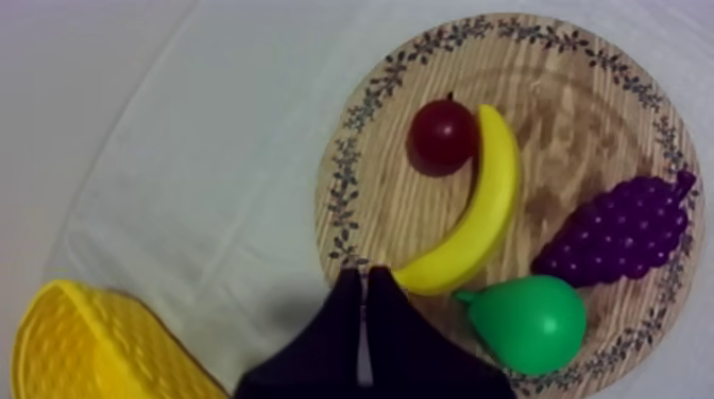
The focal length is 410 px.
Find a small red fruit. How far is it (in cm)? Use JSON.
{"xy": [441, 134], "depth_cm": 28.2}
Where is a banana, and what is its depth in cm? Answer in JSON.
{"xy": [485, 202], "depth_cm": 27.9}
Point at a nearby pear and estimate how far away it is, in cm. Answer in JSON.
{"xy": [525, 325], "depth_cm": 23.9}
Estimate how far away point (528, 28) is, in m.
0.318
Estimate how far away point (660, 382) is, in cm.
24.5
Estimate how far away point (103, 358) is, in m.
0.355
